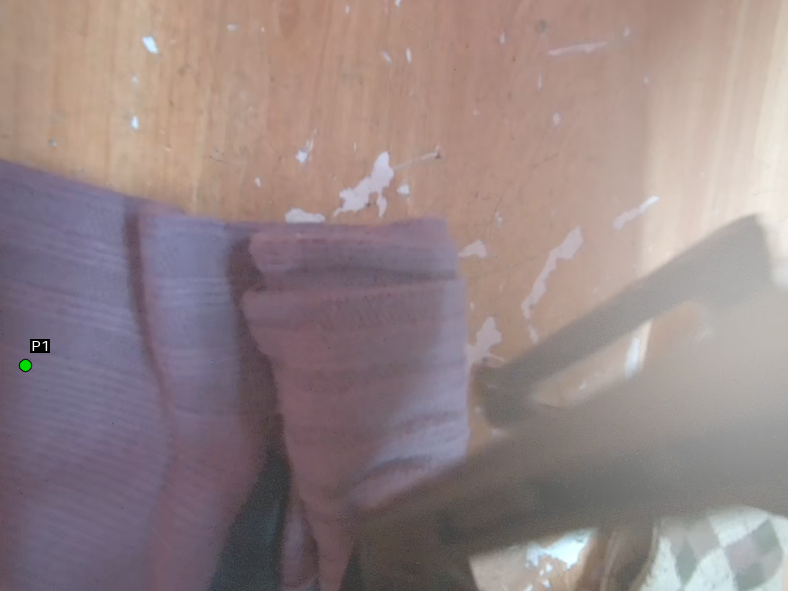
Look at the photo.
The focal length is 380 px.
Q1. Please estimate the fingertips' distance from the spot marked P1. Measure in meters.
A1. Roughly 0.094 m.

